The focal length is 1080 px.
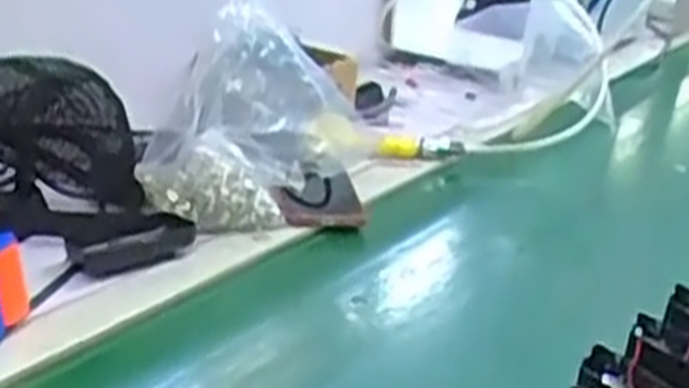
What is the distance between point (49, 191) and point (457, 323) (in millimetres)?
407

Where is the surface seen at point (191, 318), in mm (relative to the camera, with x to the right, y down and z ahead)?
(-126, 103, 887)

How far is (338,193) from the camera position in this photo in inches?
43.54

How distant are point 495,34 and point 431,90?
0.744 ft

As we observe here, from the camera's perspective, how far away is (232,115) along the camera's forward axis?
0.977 meters

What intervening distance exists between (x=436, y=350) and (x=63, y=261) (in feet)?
1.249

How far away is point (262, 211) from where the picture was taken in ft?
3.203

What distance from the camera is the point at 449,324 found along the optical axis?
1041 mm

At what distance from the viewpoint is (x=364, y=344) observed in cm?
103.2

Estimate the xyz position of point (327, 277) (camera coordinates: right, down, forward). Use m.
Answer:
(-0.016, 0.079, 1.017)

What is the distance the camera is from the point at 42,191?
1.006 meters

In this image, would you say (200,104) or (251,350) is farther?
(200,104)

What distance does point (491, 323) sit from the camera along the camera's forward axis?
1058 millimetres

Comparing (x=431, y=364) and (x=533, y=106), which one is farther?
(x=533, y=106)

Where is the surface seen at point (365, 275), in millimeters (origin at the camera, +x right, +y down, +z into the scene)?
(20, 77, 1020)

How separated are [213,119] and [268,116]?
0.051 metres

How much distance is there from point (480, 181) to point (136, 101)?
99.5 centimetres

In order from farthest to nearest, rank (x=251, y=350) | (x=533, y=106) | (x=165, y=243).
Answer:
1. (x=533, y=106)
2. (x=165, y=243)
3. (x=251, y=350)

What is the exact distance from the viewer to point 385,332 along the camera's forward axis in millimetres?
1030

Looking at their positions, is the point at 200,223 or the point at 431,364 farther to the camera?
the point at 431,364

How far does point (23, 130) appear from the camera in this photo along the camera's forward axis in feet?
3.264

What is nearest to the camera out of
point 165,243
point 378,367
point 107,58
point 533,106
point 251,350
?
point 251,350

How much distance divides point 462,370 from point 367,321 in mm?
113
